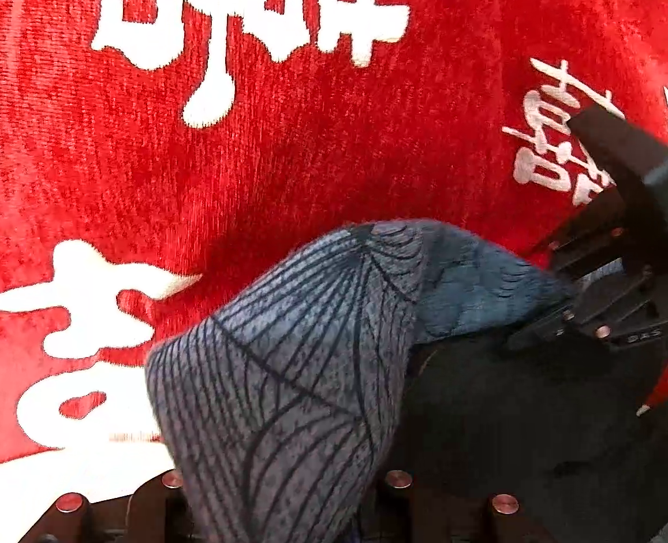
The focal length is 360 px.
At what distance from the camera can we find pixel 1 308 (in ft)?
0.659

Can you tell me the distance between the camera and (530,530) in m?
0.054

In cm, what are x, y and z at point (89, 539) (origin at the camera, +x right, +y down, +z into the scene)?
(-5.3, 5.9, 4.8)

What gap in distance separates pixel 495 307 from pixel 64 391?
0.294m

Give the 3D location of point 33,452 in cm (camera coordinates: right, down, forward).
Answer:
(-20.3, 11.9, 15.3)

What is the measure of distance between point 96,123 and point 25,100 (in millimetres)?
59

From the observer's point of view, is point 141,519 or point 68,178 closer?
point 141,519

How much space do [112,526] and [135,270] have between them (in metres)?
0.213

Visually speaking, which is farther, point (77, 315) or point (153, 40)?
point (77, 315)

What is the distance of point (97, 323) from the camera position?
0.230 metres

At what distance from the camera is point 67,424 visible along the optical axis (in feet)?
0.581

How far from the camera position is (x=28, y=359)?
0.204 m

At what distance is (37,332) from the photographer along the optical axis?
0.215 metres

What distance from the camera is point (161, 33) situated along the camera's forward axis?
167mm

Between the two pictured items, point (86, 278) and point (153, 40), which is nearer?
point (153, 40)

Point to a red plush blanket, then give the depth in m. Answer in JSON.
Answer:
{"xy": [54, 156], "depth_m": 0.177}

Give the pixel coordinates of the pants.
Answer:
(285, 387)

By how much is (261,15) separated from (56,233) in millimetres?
210

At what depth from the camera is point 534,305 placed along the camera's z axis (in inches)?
7.25
